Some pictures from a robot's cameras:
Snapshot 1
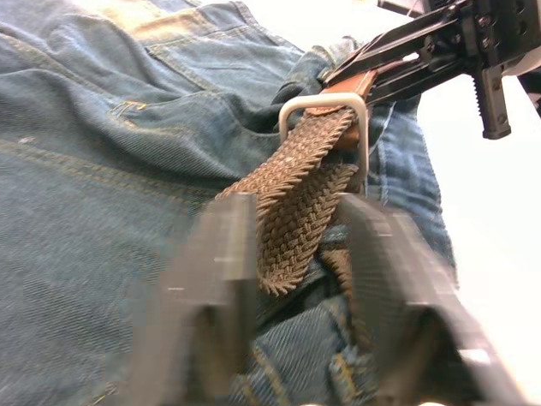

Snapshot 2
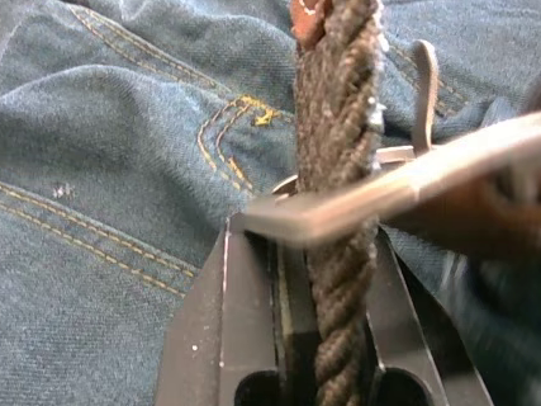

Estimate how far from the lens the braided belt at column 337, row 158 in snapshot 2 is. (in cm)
6.0
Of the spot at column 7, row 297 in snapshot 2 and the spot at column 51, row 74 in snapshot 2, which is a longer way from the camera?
spot at column 51, row 74 in snapshot 2
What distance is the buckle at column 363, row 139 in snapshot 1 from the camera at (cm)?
16.2
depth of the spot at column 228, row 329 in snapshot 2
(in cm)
6.2
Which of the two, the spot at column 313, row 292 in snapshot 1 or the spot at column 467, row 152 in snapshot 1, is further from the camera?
spot at column 467, row 152 in snapshot 1
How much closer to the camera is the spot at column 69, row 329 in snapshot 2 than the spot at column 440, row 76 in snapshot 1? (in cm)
4.5
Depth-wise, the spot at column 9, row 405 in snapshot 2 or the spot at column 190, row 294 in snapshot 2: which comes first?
spot at column 190, row 294 in snapshot 2
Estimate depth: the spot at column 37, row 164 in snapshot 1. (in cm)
17.3
